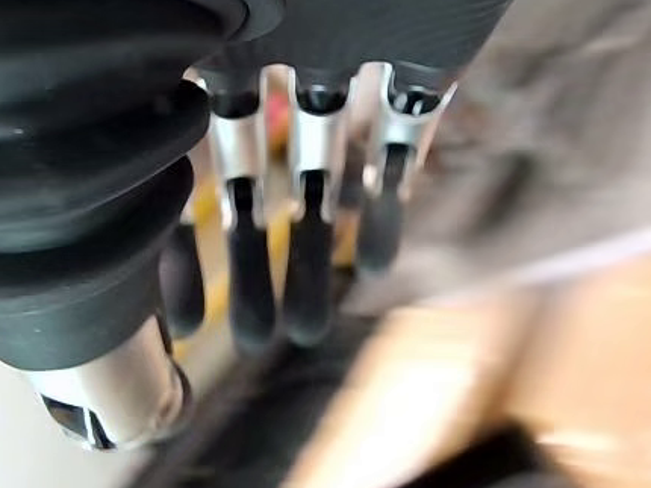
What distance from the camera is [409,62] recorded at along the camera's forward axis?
93 millimetres

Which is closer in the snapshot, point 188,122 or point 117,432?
point 188,122

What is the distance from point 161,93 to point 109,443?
0.241 ft

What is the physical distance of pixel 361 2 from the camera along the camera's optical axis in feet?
0.24

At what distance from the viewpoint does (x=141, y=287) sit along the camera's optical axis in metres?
0.07

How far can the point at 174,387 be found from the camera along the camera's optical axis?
0.339ft

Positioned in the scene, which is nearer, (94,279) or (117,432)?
(94,279)

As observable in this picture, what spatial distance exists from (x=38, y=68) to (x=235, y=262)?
10.5 centimetres

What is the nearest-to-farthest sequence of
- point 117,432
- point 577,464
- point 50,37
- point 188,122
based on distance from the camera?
point 50,37
point 188,122
point 117,432
point 577,464

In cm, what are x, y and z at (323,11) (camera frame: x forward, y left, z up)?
(7.5, 0.0, 3.8)

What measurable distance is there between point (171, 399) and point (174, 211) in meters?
0.05

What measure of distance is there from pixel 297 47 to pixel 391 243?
8.2cm

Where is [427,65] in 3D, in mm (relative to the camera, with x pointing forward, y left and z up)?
(95, -20, 35)

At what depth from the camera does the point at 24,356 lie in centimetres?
6.7

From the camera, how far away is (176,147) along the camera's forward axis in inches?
2.34

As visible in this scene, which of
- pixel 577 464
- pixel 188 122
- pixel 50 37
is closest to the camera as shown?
pixel 50 37

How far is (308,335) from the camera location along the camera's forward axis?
146mm

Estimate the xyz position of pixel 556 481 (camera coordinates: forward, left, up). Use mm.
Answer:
(190, -86, -90)

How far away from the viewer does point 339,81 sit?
103mm

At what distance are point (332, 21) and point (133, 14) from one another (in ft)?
0.13

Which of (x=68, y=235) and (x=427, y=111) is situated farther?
(x=427, y=111)

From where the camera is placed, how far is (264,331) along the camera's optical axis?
0.14 metres
